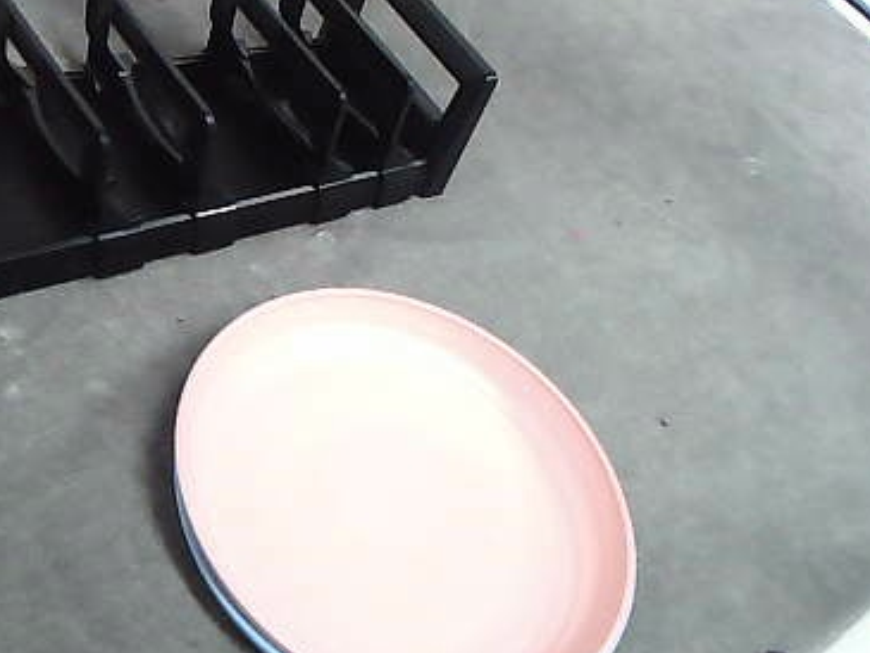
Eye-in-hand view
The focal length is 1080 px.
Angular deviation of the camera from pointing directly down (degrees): 48
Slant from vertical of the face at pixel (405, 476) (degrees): 89
